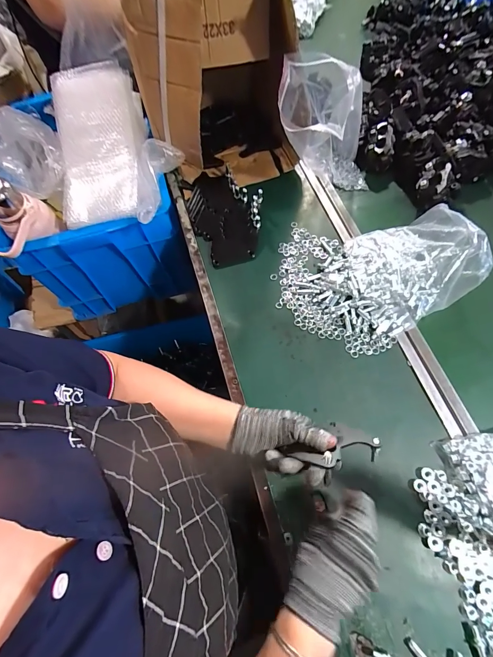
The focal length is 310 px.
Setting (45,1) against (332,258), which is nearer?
(332,258)

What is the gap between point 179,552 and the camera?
0.24m

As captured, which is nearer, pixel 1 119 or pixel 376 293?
pixel 376 293

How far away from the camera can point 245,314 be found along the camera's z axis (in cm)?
56.6

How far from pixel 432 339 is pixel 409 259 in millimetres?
140

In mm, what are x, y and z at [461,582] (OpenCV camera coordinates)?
(259, 306, 357)

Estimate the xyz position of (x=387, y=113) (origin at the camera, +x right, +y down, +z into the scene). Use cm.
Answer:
(30.9, -46.8, 72.2)

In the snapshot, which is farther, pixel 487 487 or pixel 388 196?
pixel 388 196

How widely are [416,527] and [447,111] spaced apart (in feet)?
2.65

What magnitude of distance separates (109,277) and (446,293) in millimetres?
726

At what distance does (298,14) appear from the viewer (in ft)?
3.31

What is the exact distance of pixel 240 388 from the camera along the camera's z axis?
1.624 ft

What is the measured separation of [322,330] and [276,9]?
0.49 m

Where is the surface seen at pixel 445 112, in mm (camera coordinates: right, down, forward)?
(422, -455, 701)

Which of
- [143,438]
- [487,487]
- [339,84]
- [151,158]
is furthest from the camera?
[151,158]

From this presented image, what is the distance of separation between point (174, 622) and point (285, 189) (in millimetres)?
723

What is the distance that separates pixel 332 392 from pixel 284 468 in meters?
0.17

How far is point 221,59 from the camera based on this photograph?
590 millimetres

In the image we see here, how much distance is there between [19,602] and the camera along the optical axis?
0.533 ft

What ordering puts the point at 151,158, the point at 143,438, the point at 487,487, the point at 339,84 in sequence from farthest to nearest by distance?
1. the point at 151,158
2. the point at 339,84
3. the point at 487,487
4. the point at 143,438

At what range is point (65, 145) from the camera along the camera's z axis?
68.5cm

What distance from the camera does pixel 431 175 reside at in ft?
2.01

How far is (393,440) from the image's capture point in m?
0.44
